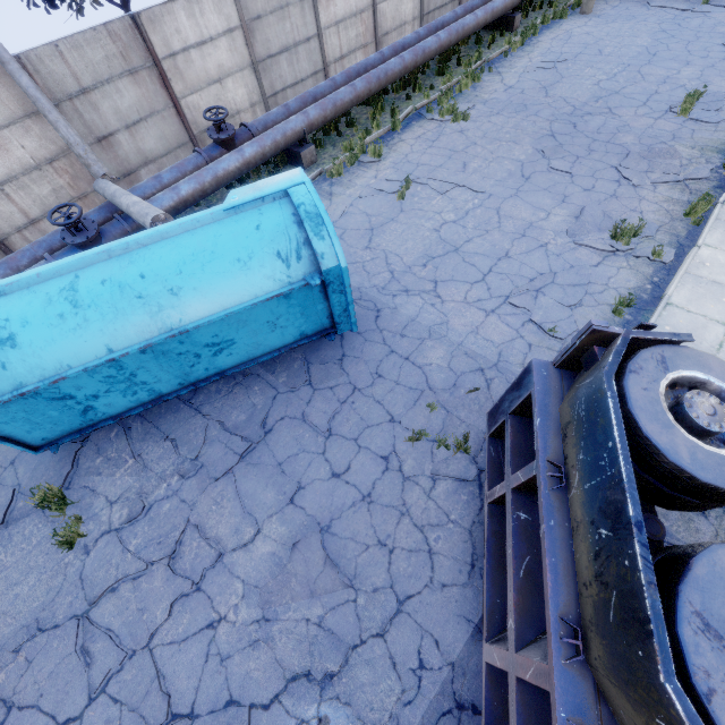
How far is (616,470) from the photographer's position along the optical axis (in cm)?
251

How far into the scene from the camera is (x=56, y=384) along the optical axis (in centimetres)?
489

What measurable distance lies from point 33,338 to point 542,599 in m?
6.40

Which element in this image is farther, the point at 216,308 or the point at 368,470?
the point at 368,470

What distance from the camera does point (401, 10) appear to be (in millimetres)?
14328

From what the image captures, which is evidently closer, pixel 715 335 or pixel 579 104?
pixel 715 335

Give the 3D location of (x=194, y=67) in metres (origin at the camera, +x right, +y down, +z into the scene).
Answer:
(-4.70, -8.24, 10.12)

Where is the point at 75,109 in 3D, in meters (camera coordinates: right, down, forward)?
(-6.94, -6.12, 8.77)

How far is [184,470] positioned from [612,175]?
11.7 meters

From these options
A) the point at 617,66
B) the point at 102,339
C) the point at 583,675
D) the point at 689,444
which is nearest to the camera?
the point at 583,675

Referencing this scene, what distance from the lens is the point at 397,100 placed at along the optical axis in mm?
13000

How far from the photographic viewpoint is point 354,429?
6020mm

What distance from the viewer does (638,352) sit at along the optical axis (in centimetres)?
308

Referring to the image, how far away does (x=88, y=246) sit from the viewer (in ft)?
25.4

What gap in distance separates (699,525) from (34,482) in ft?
32.9

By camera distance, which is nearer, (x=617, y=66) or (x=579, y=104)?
(x=579, y=104)

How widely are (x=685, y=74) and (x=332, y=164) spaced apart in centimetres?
1176

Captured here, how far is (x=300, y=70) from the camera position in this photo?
12484mm

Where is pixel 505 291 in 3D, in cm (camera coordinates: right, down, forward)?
(290, -143, 733)

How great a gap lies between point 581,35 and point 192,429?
20.0m

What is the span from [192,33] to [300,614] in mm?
13585

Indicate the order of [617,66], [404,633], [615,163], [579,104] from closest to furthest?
[404,633] < [615,163] < [579,104] < [617,66]

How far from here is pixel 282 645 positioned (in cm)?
446
